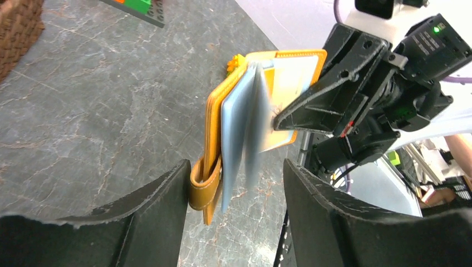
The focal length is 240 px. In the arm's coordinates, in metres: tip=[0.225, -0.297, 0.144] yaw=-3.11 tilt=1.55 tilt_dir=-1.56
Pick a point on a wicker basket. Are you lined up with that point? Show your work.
Wicker basket: pixel (21, 25)
Where the gripper would land if it went straight down: (152, 221)
Offset right in the image ≈ -0.156 m
Offset up in the image ≈ 0.114 m
Image right, in the arm's axes = (cos(yaw), sin(yaw)) = (cos(-3.11), sin(-3.11)) = (-1.000, -0.032)
Image up, in the arm's axes = (-sin(yaw), cos(yaw)) = (0.032, -1.000)
Move = offset right × image right + offset up × image up = -0.156 × (-1.000, -0.032) + 0.114 × (0.032, -1.000) = (0.160, -0.109) m
New position = tip + move = (0.225, -0.297) + (0.160, -0.109) = (0.385, -0.406) m
Length of the move = √(0.160² + (-0.109)²) = 0.194 m
Lined up (within 0.02 m)? 0.194 ≥ 0.02, so no
